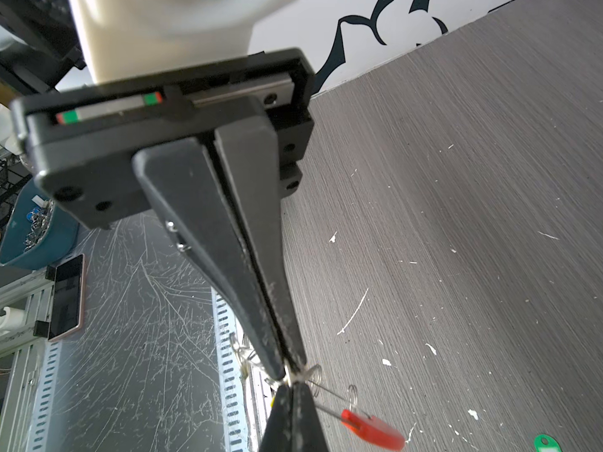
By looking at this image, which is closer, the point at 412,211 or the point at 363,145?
the point at 412,211

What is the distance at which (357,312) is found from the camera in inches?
16.50

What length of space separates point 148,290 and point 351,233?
39.2 cm

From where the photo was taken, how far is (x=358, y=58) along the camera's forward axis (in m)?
0.67

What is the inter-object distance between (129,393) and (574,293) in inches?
25.69

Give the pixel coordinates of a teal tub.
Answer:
(35, 237)

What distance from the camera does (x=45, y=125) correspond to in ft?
0.27

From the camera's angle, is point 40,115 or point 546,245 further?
point 546,245

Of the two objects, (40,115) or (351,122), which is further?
(351,122)

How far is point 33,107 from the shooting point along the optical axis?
8.4 centimetres

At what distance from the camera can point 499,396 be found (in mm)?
336

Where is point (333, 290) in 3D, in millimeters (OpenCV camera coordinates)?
(48, 95, 443)

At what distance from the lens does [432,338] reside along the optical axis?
0.38 metres

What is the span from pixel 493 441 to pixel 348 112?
0.53m

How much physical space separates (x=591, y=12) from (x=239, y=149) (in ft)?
2.49

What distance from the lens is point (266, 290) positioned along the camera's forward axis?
0.315 feet

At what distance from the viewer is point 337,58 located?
661 mm

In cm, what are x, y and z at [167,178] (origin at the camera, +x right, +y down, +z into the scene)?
(-4.2, -1.4, 8.8)
